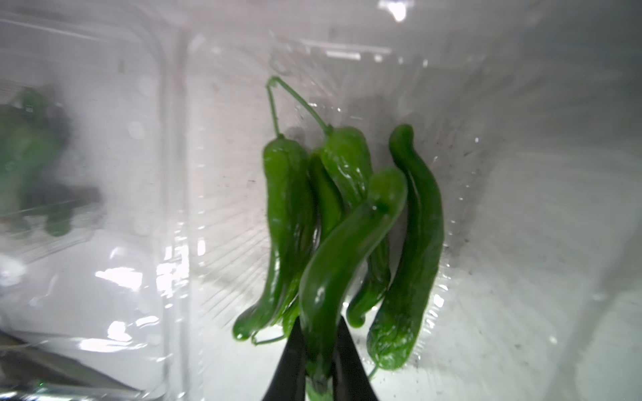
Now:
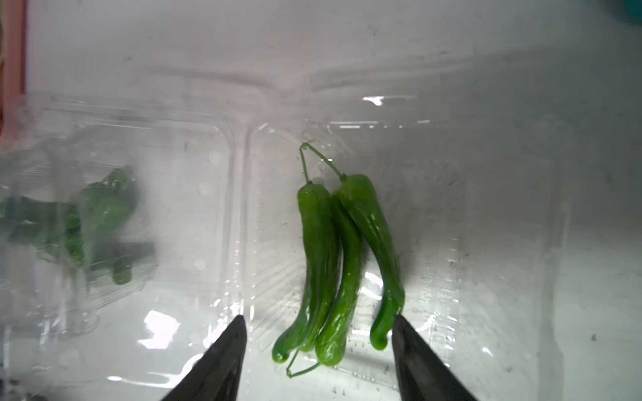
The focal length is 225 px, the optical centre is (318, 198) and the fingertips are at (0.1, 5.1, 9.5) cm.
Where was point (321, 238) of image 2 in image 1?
[290, 214]
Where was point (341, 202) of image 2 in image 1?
[323, 165]
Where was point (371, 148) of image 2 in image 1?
[370, 92]
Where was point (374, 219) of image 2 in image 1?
[364, 189]
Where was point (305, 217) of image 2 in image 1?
[271, 185]
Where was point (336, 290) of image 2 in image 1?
[309, 268]
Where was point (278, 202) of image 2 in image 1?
[233, 157]
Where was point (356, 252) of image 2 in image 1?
[336, 229]
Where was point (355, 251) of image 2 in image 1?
[335, 226]
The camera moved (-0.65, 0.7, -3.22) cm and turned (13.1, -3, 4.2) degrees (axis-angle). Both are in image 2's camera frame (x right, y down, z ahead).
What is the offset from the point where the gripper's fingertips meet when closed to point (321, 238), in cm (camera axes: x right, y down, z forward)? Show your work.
Match in image 1: (290, 214)
Lens distortion: small
Corrected for the turn = (290, 214) rotated by (-13.1, 3, -4.2) degrees = (304, 269)
Disparity in y = 269 - 238 = 31 px
Pixels from centre = 269 - 198 = 71 px
Depth = (focal length * move down - pixels from centre * move ahead) / disparity = (225 * 0.7 - 71 * (-3.22)) / 31 = (157.5 - (-228.62)) / 31 = 386.12 / 31 = 12.5 cm
Right of the camera: about 0.2 cm
Down from the camera: about 2.0 cm
Offset = (right, down, depth) - fingertips = (0.2, 2.0, 12.5) - (0.1, 5.1, 9.5) = (0.1, -3.1, 3.0) cm
Would the fingertips close on that exact spot? no
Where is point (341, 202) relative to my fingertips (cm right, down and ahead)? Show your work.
Match in image 1: (323, 165)
Lens distortion: small, but non-square pixels can throw off triangulation
Depth: about 13.0 cm
Right of the camera = (x - centre x) * depth / focal length = (341 - 318) * 13.0 / 225 = 1.3 cm
Down from the camera = (y - centre y) * depth / focal length = (202 - 198) * 13.0 / 225 = 0.2 cm
Offset = (right, down, depth) - fingertips = (1.3, 0.2, 13.0) - (0.1, 5.1, 9.5) = (1.2, -4.9, 3.5) cm
Would the fingertips close on that exact spot? no
